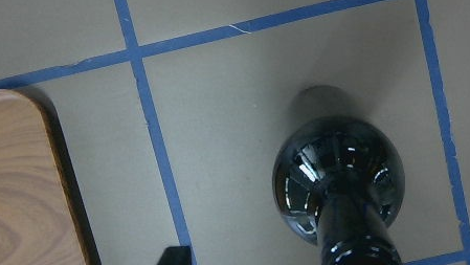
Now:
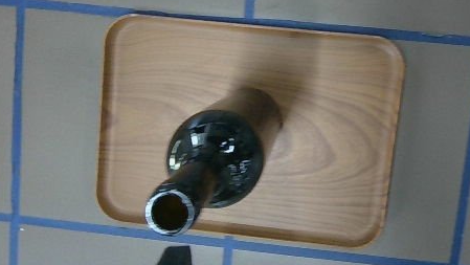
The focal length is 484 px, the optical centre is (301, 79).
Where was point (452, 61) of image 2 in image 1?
[104, 86]
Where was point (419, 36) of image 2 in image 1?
[54, 71]
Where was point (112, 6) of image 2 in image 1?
out of view
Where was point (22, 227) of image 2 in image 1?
out of view
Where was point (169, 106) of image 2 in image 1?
out of view
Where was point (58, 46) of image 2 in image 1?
out of view
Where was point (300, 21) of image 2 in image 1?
out of view
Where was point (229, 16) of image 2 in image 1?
out of view
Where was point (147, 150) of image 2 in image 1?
out of view
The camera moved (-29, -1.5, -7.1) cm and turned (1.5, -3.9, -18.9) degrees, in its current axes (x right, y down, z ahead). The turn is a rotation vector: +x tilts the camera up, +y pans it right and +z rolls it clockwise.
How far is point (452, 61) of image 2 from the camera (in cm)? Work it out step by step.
Match in image 1: (104, 86)
Lens distortion: small
With the camera's turn undone = (104, 86) rotated by (-1.5, 3.9, 18.9) degrees = (147, 41)
Parallax in x = 147 - 452 = -305 px
Pixels from centre = 147 - 301 = -154 px
Depth = (focal length · move right - pixels from centre · move ahead) / parallax = (484 · (-29) - (-154) · (-7.1)) / (-305) = (-14036 - 1093.4) / (-305) = -15129.4 / (-305) = 49.6 cm
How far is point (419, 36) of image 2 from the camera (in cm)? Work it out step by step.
Match in image 1: (54, 71)
Lens distortion: small
With the camera's turn undone = (54, 71) rotated by (-1.5, 3.9, 18.9) degrees = (107, 12)
Parallax in x = 107 - 419 = -312 px
Pixels from centre = 107 - 301 = -194 px
Depth = (focal length · move right - pixels from centre · move ahead) / parallax = (484 · (-29) - (-194) · (-7.1)) / (-312) = (-14036 - 1377.4) / (-312) = -15413.4 / (-312) = 49.4 cm
